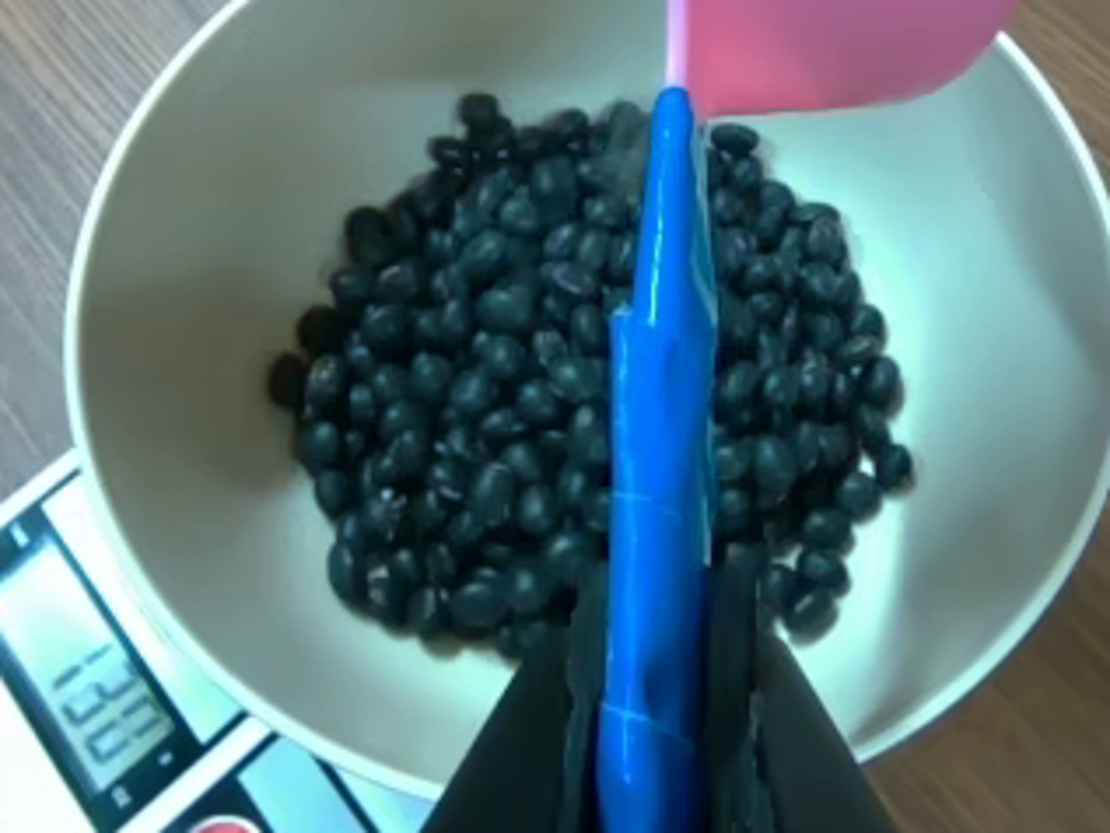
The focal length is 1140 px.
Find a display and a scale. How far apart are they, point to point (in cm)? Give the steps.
Display: at (99, 701), depth: about 22.6 cm
Scale: at (131, 799), depth: about 21.8 cm
Difference in the image plane: about 1.9 cm
Depth difference = 22.6 - 21.8 = 0.8 cm
Distance = sqrt(difference in the image plane^2 + depth difference^2) = sqrt(1.9^2 + 0.8^2) = 2.1 cm
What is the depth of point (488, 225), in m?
0.232
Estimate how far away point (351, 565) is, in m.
0.205
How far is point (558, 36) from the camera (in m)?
0.246
